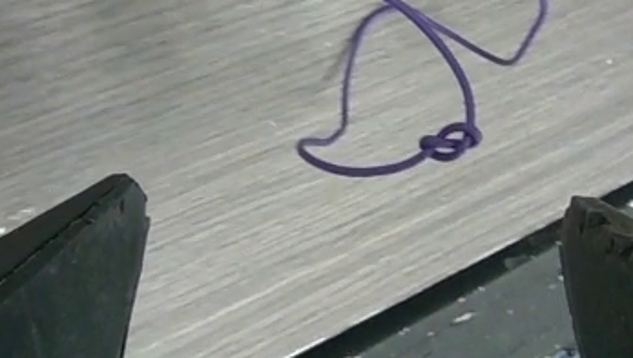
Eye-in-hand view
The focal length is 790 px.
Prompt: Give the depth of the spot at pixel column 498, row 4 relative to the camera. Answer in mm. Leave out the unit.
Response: 241

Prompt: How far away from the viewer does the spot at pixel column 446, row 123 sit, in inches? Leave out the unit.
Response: 9.9

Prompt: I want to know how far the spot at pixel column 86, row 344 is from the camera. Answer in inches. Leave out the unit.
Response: 4.7

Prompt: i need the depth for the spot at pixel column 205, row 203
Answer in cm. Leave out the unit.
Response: 22.1

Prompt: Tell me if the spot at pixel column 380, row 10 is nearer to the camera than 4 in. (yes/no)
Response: no

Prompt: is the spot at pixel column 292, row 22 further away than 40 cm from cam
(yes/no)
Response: no

